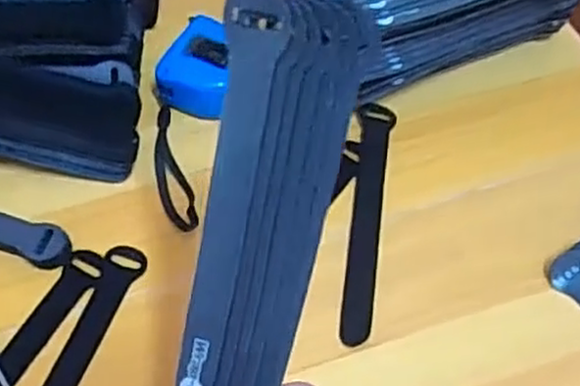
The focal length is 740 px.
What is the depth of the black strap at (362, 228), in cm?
49.0
